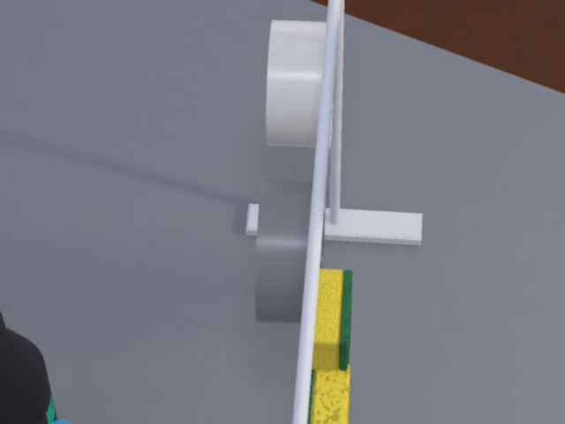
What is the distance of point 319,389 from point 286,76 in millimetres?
267

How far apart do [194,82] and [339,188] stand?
0.23 meters

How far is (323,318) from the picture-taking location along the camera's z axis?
1.29 meters

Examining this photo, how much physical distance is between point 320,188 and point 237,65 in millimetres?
578

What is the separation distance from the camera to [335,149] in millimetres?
1677

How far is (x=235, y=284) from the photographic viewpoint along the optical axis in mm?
1749

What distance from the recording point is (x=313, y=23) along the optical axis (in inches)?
58.32

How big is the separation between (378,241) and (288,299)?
1.098ft

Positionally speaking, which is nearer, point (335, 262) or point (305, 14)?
point (335, 262)

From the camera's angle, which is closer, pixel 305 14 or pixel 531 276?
pixel 531 276

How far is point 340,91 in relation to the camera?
1613 mm

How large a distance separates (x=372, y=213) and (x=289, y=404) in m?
0.21

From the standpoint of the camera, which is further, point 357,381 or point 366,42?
point 366,42

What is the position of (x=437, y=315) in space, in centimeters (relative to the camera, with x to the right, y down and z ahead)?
(13.8, 9.2, 172.8)

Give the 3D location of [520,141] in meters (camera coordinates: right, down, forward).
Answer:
(0.225, -0.066, 1.838)

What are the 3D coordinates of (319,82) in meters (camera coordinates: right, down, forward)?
(0.027, -0.097, 1.449)

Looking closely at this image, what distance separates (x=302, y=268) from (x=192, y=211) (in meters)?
0.38

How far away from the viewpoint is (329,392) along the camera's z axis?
4.265ft

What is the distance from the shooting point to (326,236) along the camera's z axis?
69.64 inches

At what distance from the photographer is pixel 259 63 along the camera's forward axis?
6.222ft

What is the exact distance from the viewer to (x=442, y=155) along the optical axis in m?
1.83
